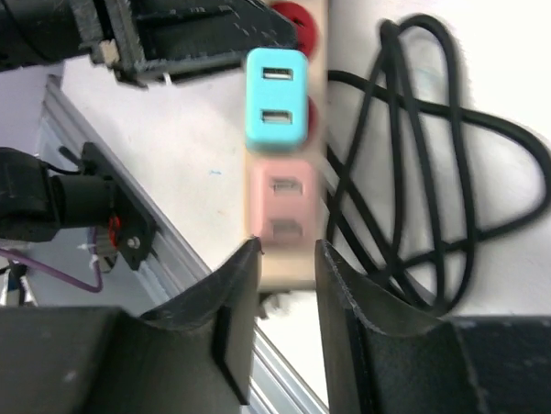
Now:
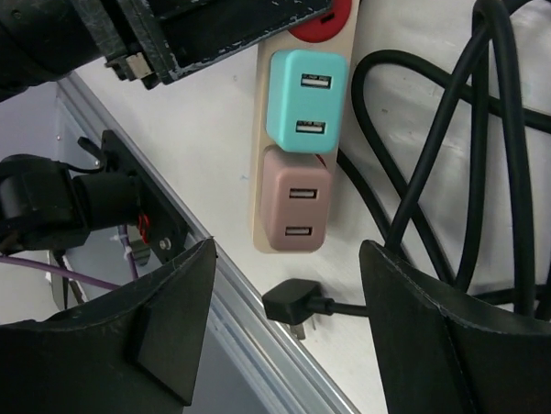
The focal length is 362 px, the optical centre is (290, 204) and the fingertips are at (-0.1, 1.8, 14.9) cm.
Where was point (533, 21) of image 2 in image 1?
[421, 41]
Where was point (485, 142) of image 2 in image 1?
[398, 129]
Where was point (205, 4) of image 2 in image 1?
[182, 17]
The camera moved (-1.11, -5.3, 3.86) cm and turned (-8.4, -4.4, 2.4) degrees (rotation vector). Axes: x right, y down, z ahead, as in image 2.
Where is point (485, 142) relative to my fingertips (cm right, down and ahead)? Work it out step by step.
Same point in image 1: (398, 129)
Lens distortion: small
Without the rotation = (398, 129) rotated by (8.4, 4.4, -2.4) degrees = (430, 63)
Shift in y = 63 - 142 = -79 px
Pixels from centre = 63 - 204 = -141 px
Depth = (focal length × move down - pixels from centre × move ahead) / shift = (362 × (-5.3) - (-141) × 3.86) / (-79) = (-1918.6 - (-544.26)) / (-79) = -1374.34 / (-79) = 17.4 cm
Right of the camera = (x - centre x) × depth / focal length = (485 - 290) × 17.4 / 362 = 9.4 cm
Down from the camera = (y - centre y) × depth / focal length = (142 - 204) × 17.4 / 362 = -3.0 cm
From the fingertips = (right, down, depth) - fingertips = (9.4, -3.0, 17.4) - (-0.1, 1.8, 14.9) = (9.5, -4.8, 2.5) cm
Between the fingers? no
